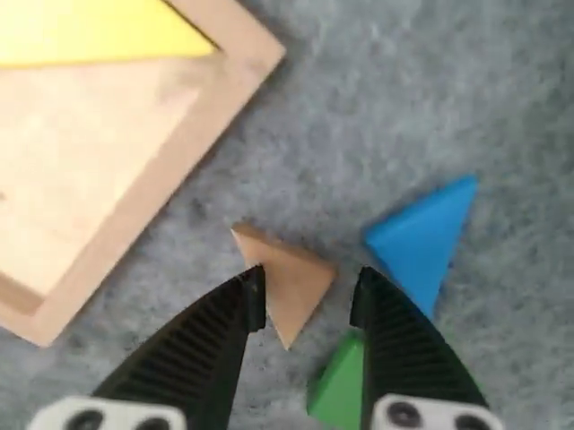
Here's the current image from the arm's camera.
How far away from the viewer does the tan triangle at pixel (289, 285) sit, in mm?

126 millimetres

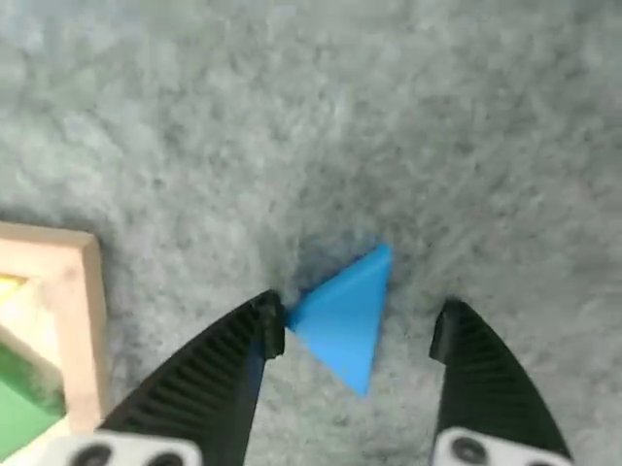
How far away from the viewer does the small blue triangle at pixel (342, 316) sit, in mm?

113 millimetres

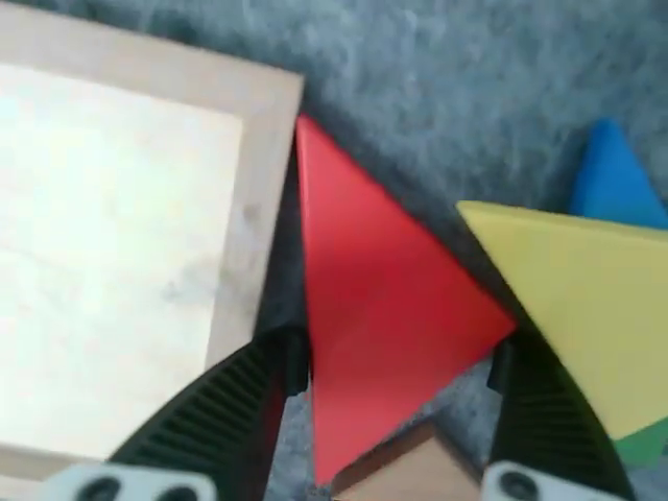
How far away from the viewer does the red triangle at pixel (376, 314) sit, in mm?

108 millimetres

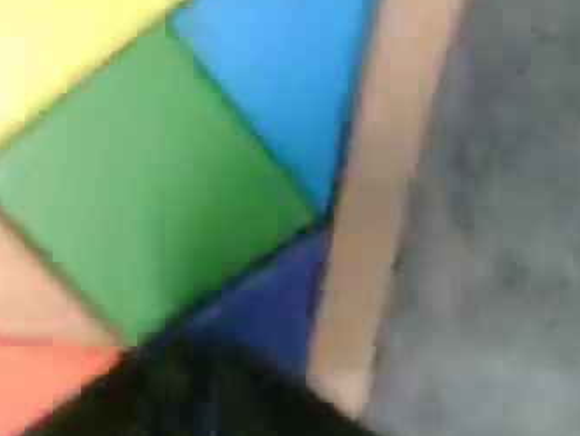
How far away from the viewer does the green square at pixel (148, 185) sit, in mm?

106 millimetres

